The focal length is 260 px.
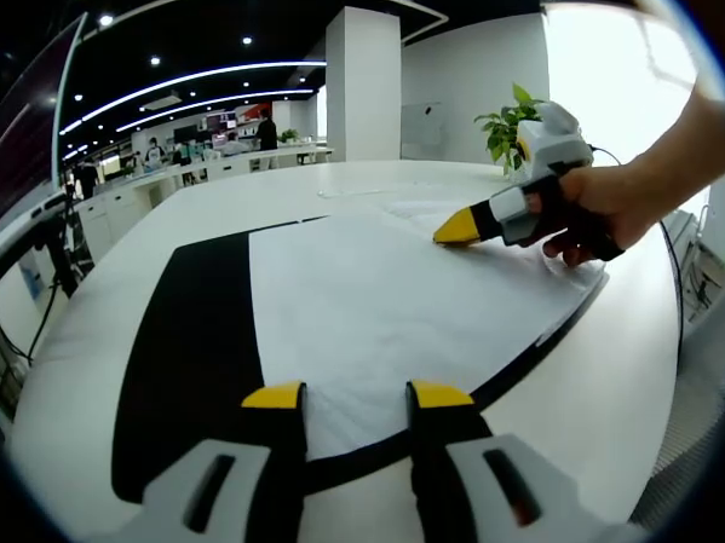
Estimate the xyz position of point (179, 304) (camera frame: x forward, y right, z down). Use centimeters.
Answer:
(18.1, -16.1, 3.0)

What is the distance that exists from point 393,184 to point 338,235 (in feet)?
1.130

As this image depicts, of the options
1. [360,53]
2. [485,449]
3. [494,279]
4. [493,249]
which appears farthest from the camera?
[360,53]

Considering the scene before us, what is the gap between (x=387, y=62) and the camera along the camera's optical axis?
2.201 metres

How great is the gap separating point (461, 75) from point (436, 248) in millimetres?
3316

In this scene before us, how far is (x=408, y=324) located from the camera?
161 mm

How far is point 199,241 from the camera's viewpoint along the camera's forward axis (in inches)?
11.85

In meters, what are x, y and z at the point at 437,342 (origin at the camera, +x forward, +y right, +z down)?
(0.145, 0.045, 0.043)

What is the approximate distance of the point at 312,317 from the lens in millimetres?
171

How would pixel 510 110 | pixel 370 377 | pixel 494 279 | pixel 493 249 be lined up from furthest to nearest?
pixel 510 110, pixel 493 249, pixel 494 279, pixel 370 377

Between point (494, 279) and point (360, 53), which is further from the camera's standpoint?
point (360, 53)

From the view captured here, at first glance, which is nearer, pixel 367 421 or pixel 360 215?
pixel 367 421

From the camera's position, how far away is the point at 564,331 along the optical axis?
0.487 ft

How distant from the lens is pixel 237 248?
0.903 ft

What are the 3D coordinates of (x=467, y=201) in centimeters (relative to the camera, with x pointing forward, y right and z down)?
(45.6, 20.7, -13.6)

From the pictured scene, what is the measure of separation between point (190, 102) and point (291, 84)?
2.767 m

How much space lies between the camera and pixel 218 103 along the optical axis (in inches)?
195.62

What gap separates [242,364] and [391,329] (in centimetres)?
9.5

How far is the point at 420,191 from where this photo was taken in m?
0.516

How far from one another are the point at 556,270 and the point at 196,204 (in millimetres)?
680

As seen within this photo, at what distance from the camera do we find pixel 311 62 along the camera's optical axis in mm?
3741

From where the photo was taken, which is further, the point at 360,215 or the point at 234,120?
the point at 234,120

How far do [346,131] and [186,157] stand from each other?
13.573ft
